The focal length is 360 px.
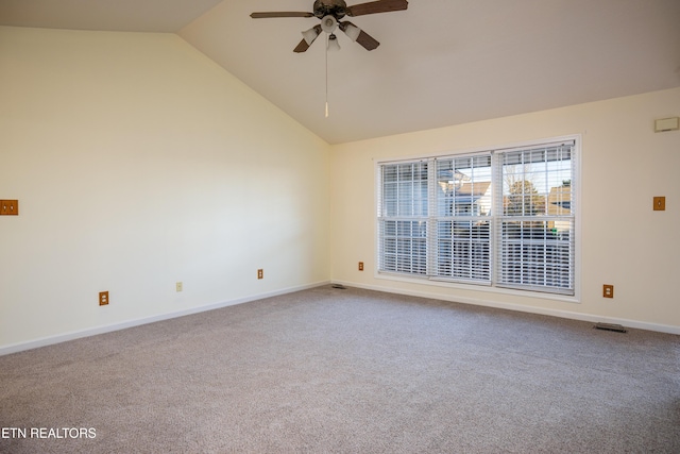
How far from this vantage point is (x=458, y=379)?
2.39m

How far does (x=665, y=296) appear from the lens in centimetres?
329

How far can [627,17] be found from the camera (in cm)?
266

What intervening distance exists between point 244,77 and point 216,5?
3.45 ft

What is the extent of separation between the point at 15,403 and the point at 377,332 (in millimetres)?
2568

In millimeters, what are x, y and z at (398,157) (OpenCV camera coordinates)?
(818, -958, 5008)

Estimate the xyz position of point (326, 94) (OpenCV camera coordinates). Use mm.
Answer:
(-161, -1609, 4375)

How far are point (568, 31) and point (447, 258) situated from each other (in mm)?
2726

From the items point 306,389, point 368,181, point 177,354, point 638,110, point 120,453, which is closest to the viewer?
point 120,453

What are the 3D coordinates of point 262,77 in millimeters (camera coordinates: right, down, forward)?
(-918, -1786, 4305)

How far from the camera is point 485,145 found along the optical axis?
4.27 meters

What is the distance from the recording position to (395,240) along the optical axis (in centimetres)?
520

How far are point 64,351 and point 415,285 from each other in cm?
382

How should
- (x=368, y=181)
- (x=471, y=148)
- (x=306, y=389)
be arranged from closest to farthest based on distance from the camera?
(x=306, y=389) → (x=471, y=148) → (x=368, y=181)

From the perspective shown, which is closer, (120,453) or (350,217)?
(120,453)

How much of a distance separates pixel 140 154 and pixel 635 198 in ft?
15.7

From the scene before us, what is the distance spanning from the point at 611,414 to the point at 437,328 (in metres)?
1.63

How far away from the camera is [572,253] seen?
380 cm

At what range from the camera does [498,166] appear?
13.9 ft

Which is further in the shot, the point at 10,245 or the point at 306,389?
the point at 10,245

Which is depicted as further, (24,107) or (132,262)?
(132,262)

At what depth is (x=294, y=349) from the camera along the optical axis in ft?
9.65

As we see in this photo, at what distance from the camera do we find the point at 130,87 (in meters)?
3.52
